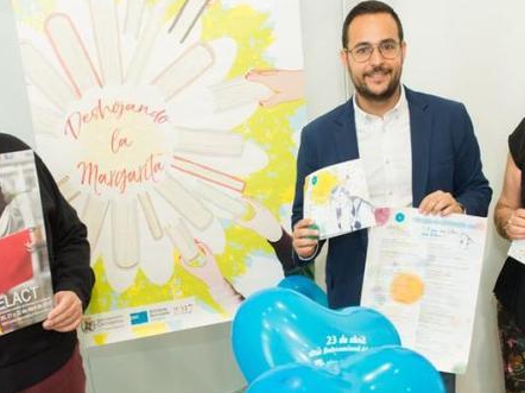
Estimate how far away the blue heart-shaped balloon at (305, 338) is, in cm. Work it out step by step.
Edge pixels: (233, 357), (388, 319)
Real size ≈ 25.6 cm
Size in the image = √((388 − 233)² + (357 − 319)²) = 160 px
Focal length ≈ 640 px
Distance = focal length × real size / size in the image = 640 × 25.6 / 160 = 102.4 cm
